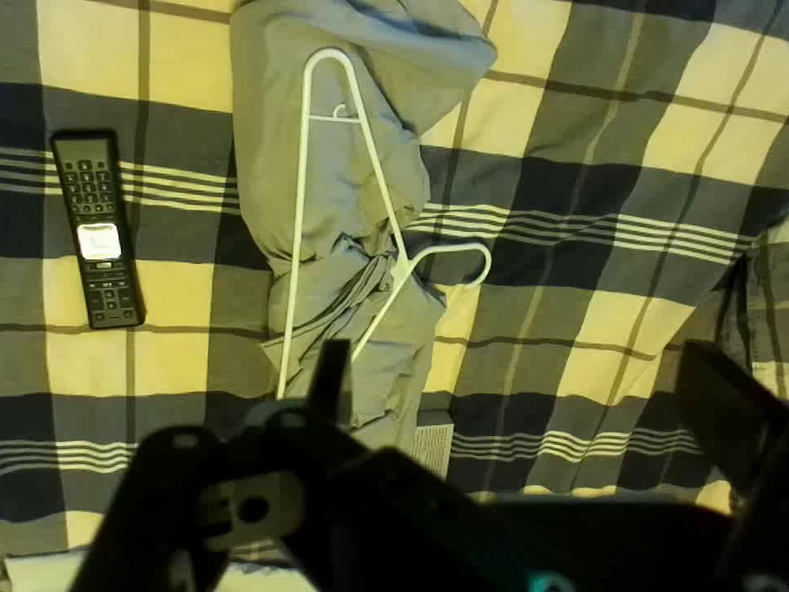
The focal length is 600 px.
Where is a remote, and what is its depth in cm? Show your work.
Position in the image: (83, 149)
Edge pixels: (81, 131), (114, 326)
Size in pixels = √((114 − 81)² + (326 − 131)²) = 198 px
Actual size ≈ 19.0 cm
Depth = focal length × actual size ÷ size in pixels = 600 × 19.0 ÷ 198 = 57.6 cm
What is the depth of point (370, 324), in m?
0.633
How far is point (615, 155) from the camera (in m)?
0.666
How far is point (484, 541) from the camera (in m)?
0.076
